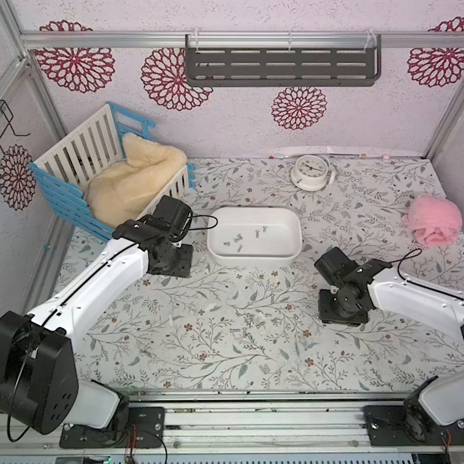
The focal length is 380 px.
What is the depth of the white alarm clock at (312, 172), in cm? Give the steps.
Actual size: about 13.7 cm
Endpoints: (289, 172), (334, 172)
Apparent size = 334 - 289 = 45 px
Depth = focal length * actual size / apparent size = 380 * 13.7 / 45 = 115.7 cm
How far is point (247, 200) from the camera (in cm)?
113.8
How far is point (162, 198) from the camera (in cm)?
68.8
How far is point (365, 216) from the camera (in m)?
1.097
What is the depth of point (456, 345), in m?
0.861
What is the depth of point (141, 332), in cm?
88.3
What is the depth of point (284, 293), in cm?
94.3
